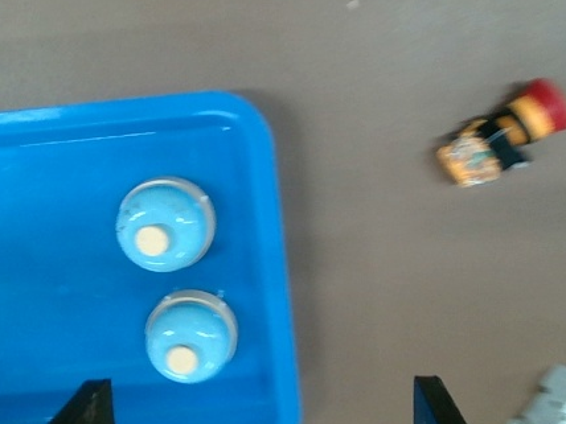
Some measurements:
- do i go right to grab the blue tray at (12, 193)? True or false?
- false
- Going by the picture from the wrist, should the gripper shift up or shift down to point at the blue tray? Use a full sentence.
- For pointing at the blue tray, the required shift in the wrist image is up.
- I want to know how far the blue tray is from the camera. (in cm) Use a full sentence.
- Looking through the camera, the blue tray is about 35.4 cm away.
